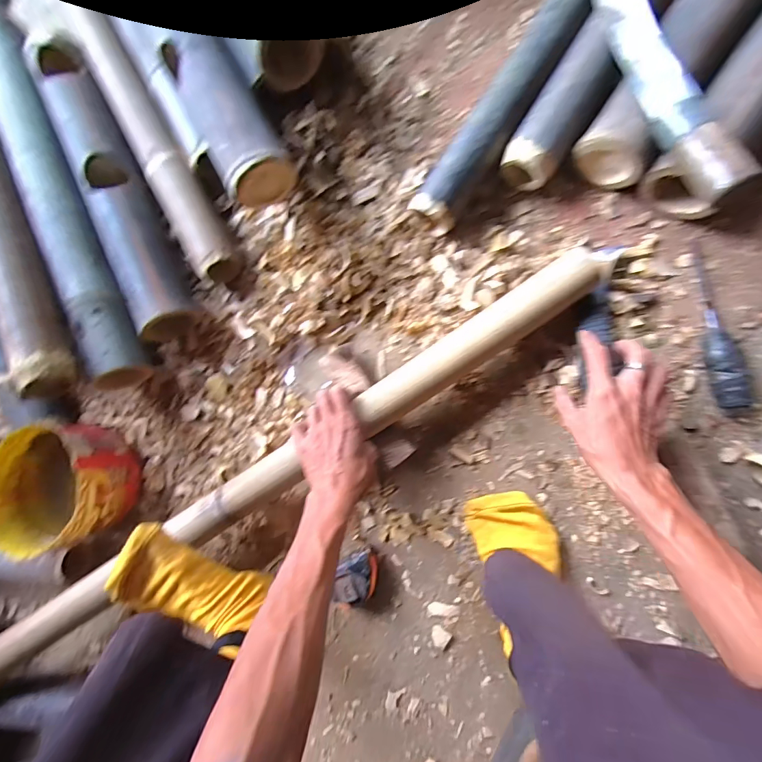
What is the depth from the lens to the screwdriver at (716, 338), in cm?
45.3
